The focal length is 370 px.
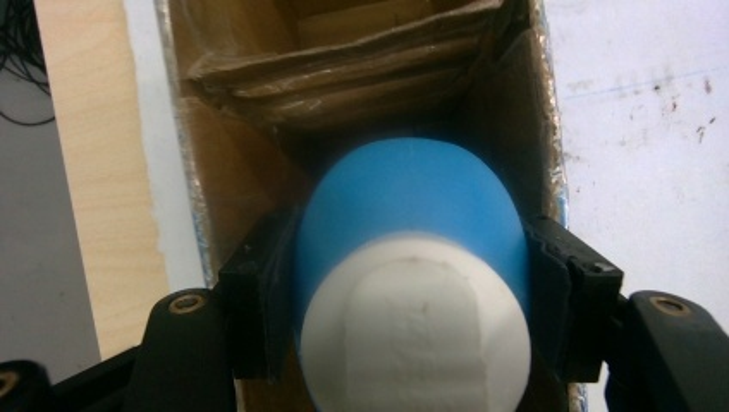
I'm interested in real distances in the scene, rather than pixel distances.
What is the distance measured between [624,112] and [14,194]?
1.441m

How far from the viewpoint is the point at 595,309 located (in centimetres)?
7.4

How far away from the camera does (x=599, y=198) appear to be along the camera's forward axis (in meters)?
0.256

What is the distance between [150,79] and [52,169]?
104.9 cm

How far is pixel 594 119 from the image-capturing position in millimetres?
255

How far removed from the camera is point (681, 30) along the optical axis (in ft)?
0.814

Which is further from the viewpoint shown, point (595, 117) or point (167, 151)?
point (167, 151)

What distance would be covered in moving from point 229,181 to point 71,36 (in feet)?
0.998

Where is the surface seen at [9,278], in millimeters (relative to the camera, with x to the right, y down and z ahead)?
(-1034, 210, 1079)

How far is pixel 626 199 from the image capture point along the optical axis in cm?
25.5

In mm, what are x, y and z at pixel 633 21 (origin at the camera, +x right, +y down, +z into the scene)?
(182, -126, 250)

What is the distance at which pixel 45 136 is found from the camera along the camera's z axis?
1052 millimetres

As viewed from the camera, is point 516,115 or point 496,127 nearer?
point 516,115

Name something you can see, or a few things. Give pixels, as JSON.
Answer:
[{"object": "blue bottle", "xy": [413, 213]}, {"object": "white cap", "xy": [416, 330]}]

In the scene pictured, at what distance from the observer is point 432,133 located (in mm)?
228

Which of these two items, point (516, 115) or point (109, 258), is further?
point (109, 258)

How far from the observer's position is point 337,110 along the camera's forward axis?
0.593ft

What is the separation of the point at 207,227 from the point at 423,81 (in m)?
0.104
